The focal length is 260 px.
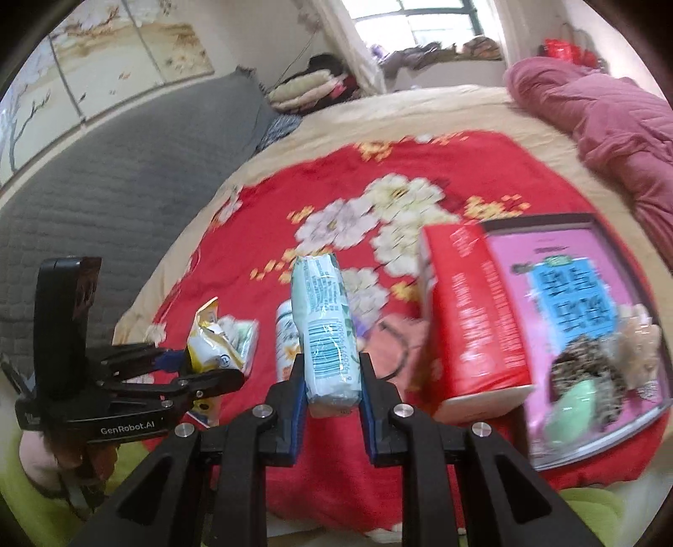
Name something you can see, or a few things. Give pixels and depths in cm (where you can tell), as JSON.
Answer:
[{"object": "red open box", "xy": [475, 312], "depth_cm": 17.2}, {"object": "pale green tissue pack", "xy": [324, 320], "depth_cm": 11.1}, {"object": "grey headboard", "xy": [105, 185]}]

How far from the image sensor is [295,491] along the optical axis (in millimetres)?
190

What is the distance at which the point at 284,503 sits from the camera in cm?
19.4

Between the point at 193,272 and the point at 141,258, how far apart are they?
297 millimetres

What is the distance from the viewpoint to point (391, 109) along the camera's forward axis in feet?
3.219

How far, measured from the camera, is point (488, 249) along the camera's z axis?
209 mm

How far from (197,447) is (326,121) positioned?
57.08 inches

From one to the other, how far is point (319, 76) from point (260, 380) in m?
1.997

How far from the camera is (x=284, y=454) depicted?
6.5 cm

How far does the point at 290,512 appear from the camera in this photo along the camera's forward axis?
19.0 cm

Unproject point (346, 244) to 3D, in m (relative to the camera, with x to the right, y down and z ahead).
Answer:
(0.020, -0.079, 0.407)

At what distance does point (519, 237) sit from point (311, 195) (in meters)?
0.444

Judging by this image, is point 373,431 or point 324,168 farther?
point 324,168

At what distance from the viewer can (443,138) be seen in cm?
54.1

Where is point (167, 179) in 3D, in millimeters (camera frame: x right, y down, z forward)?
(-623, -428, 750)

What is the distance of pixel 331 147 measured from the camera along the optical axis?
0.792 meters

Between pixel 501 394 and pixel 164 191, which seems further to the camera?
pixel 164 191

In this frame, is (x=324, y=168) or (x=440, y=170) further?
(x=324, y=168)
